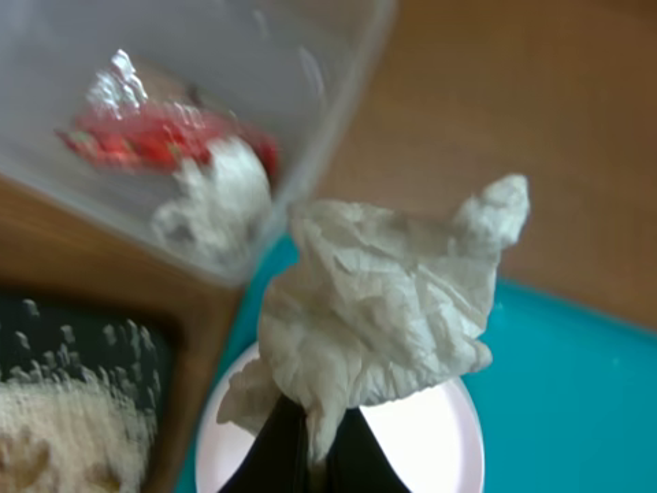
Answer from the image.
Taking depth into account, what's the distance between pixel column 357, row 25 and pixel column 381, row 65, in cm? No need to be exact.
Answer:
3
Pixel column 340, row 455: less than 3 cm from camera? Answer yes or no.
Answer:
No.
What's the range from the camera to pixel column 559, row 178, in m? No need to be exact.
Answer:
0.34
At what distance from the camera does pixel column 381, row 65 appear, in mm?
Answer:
333
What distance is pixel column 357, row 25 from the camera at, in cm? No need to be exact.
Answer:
33
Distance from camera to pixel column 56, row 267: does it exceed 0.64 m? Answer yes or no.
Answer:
No.
